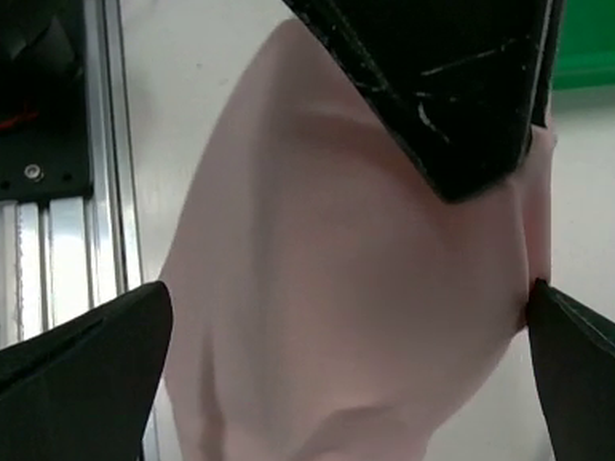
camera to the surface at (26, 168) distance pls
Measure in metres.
0.449 m.

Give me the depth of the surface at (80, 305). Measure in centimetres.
43.2 cm.

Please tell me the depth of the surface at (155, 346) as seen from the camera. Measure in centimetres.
14.3 cm.

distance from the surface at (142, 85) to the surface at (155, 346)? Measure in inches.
15.0 in.

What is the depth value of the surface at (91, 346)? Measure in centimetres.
11.2 cm.

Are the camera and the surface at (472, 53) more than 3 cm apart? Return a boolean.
True

